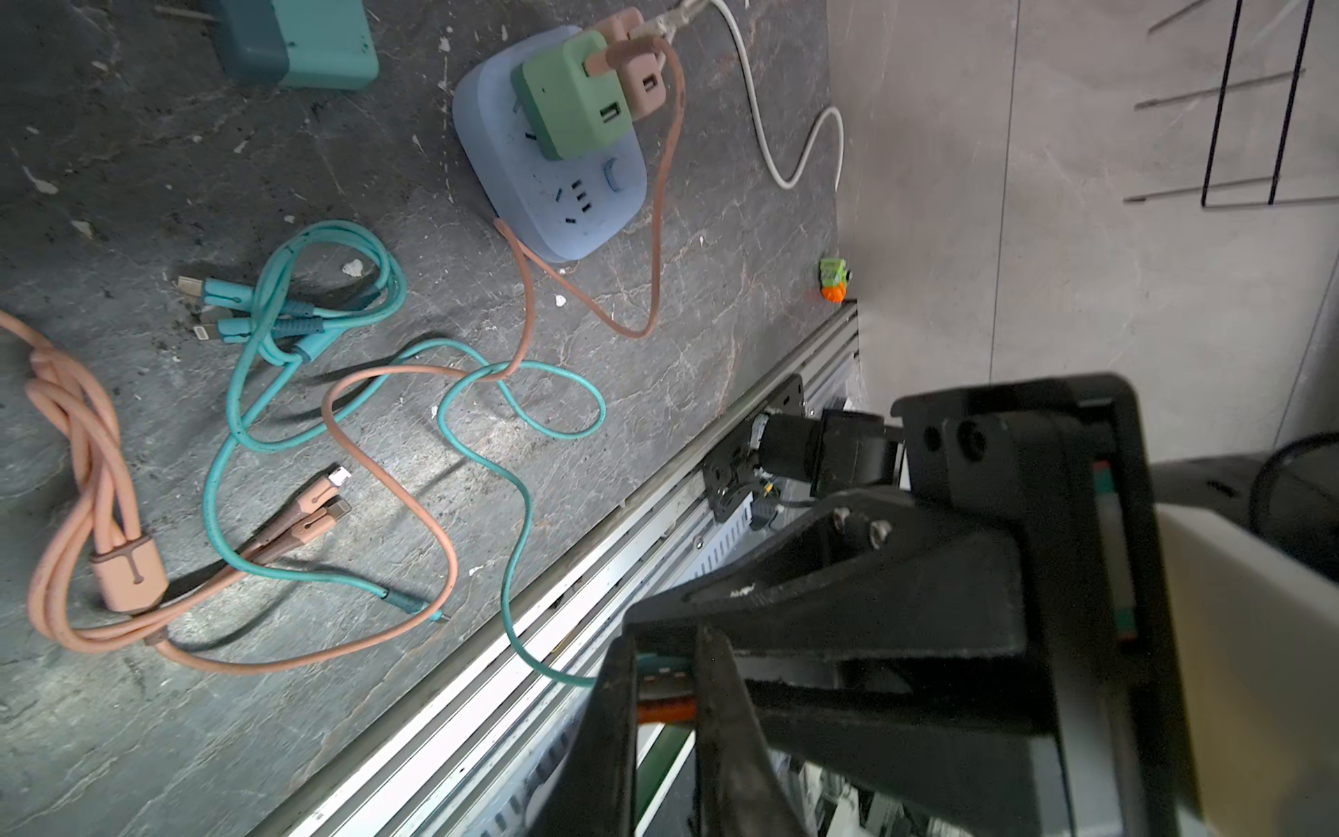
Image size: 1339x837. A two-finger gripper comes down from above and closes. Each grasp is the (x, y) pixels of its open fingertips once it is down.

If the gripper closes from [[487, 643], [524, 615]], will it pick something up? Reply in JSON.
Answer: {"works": true}

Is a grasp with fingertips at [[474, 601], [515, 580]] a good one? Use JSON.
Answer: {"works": true}

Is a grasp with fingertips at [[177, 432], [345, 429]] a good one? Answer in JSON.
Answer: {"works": false, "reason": "blocked"}

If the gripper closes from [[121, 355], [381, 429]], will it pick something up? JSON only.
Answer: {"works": false, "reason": "blocked"}

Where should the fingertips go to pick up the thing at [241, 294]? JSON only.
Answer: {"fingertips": [[175, 362], [420, 292]]}

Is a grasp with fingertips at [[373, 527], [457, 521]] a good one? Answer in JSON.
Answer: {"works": true}

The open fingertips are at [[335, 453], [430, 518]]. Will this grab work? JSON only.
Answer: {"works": false, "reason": "too_narrow"}

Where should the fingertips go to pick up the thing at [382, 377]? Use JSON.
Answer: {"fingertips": [[327, 491], [442, 491]]}

